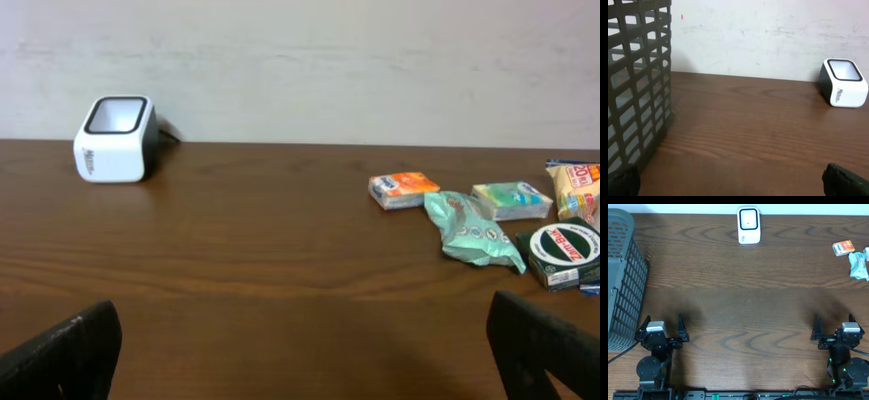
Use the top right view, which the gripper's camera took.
<question>How far must I translate sideways so my jaws align with the scanner at (x=843, y=83)?</question>
<answer>26.6 centimeters to the right</answer>
<question>What's the depth of the scanner at (x=843, y=83) in this frame?</question>
<answer>44.3 centimeters</answer>
